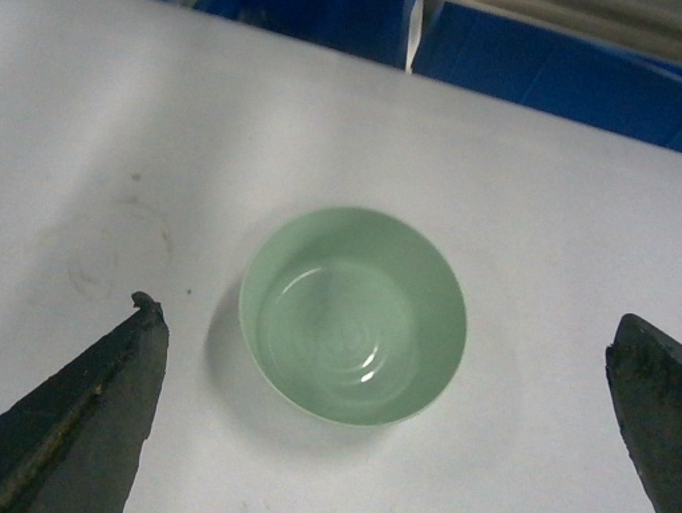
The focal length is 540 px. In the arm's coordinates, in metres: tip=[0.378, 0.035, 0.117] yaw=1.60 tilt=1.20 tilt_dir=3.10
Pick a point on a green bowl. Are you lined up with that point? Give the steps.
Green bowl: at (352, 314)
Where the gripper would land if lowered vertically: (288, 501)
Gap right in the image ≈ 0.029 m
Gap up in the image ≈ 0.100 m
Image right, in the arm's axes = (cos(yaw), sin(yaw)) = (cos(1.60), sin(1.60)) = (-0.029, 1.000)
Image up, in the arm's axes = (-sin(yaw), cos(yaw)) = (-1.000, -0.029)
Move = gap right × image right + gap up × image up = 0.029 × (-0.029, 1.000) + 0.100 × (-1.000, -0.029) = (-0.101, 0.026) m
New position = tip + move = (0.378, 0.035) + (-0.101, 0.026) = (0.277, 0.061) m
Distance to move = √((-0.101)² + 0.026²) = 0.104 m
Lined up (within 0.02 m)? 0.104 ≥ 0.02, so no
